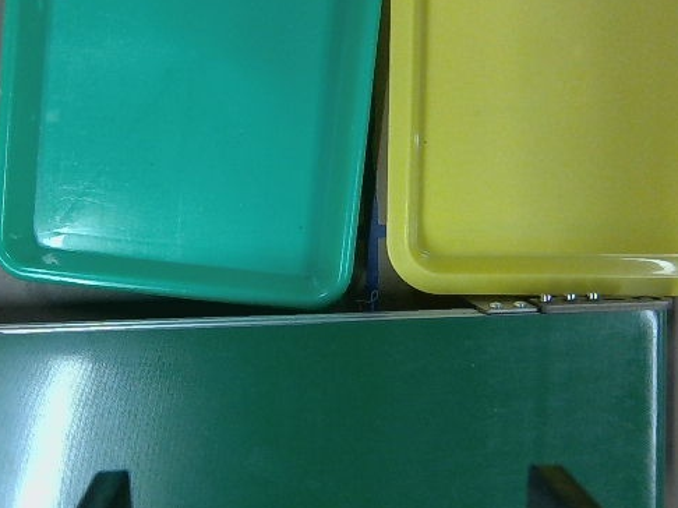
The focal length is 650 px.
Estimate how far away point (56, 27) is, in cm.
45.9
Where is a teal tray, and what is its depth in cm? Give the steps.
Position in the image: (191, 53)
Endpoints: (1, 85), (367, 112)
Apparent span = √((367 − 1)² + (112 − 85)²) = 367 px
Actual span ≈ 24.9 cm
Depth = focal length × actual span ÷ apparent span = 650 × 24.9 ÷ 367 = 44.1 cm
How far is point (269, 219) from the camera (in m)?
0.465
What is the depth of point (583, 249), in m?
0.457
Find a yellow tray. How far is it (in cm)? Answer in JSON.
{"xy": [554, 112], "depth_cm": 45.0}
